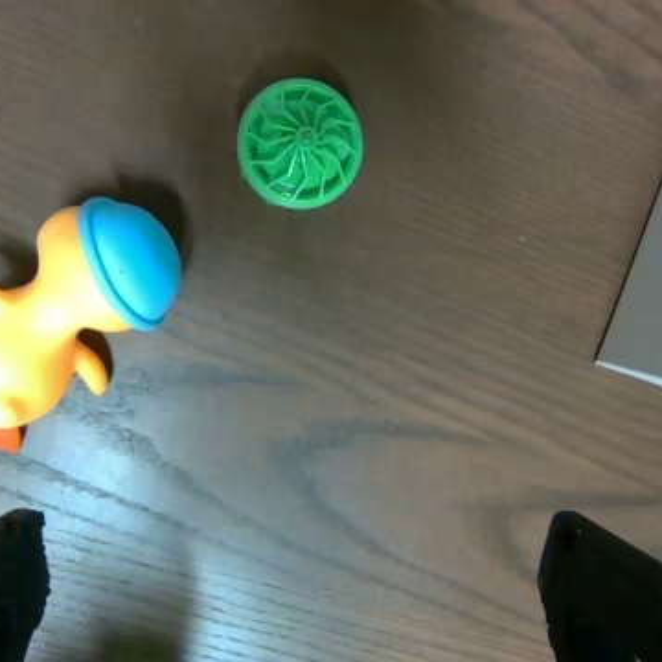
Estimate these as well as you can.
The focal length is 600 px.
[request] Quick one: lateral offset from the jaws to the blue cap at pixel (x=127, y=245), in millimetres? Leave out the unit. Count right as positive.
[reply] -56
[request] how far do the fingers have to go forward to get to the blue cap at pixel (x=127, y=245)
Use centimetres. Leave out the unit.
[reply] 13.7
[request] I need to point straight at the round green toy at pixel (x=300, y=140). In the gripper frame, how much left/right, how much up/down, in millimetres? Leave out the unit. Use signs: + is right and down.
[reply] 7, -36
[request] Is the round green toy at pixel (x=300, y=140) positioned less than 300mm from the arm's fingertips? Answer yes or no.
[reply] yes
